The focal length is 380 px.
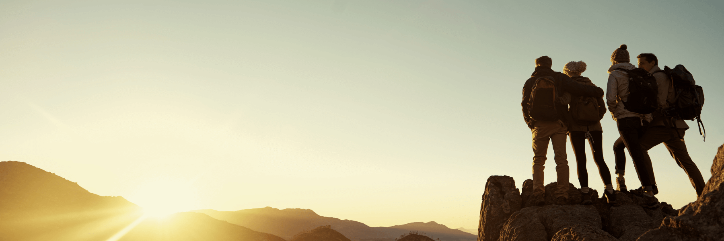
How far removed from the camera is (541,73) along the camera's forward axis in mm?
6902

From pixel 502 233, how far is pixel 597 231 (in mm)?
2059

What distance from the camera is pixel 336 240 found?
33750 millimetres

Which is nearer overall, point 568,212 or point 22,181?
point 568,212

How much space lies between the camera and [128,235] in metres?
24.8

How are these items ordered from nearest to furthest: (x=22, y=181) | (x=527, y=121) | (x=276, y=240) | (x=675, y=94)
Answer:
(x=675, y=94) < (x=527, y=121) < (x=22, y=181) < (x=276, y=240)

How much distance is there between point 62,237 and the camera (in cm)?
2189

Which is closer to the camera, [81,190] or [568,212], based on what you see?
[568,212]

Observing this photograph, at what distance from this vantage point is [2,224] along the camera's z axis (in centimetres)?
2091

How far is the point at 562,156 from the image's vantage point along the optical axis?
21.7ft

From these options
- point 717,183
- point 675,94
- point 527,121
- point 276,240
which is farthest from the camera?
point 276,240

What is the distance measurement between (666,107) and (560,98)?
1.45 m

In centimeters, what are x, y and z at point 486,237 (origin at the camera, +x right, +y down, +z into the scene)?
(241, 226, 741)

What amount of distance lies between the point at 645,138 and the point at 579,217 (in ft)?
5.24

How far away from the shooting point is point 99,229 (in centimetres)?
2456

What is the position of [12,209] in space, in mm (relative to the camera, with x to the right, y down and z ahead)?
(-20068, 5112, 22031)

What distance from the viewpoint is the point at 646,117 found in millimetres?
5840

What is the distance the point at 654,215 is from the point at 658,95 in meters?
1.92

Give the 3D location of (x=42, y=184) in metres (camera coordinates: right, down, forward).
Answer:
(-20.33, 4.10, 24.39)

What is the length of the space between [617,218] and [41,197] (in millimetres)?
29727

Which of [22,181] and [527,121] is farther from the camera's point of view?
[22,181]

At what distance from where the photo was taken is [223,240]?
2838 centimetres

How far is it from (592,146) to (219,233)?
2839 cm
